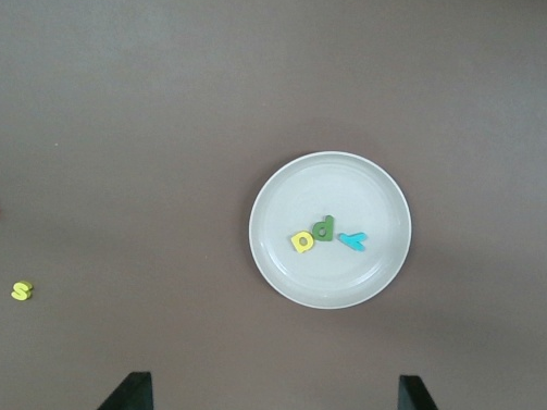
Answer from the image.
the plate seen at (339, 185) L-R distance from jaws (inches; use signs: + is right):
2.1
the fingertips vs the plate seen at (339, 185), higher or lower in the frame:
lower
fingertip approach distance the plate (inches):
14.5
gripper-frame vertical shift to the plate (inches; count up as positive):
2.9
